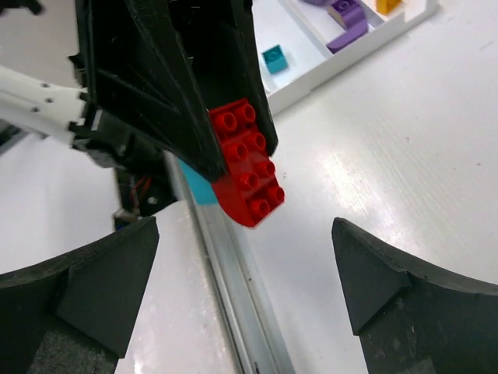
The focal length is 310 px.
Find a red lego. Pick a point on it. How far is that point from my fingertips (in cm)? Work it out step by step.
Where the fingertips would meet: at (243, 224), depth: about 14.9 cm
Red lego: at (247, 192), depth: about 15.8 cm
Ahead = object depth - fingertip depth = 15.8 - 14.9 = 0.9 cm
Right of the fingertips: about 0.2 cm
Down from the fingertips: about -1.5 cm
Distance = sqrt(ahead^2 + right^2 + down^2) = sqrt(0.9^2 + 0.2^2 + (-1.5)^2) = 1.8 cm
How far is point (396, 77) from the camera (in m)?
0.405
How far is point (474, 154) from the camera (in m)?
0.334
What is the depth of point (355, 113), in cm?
41.1
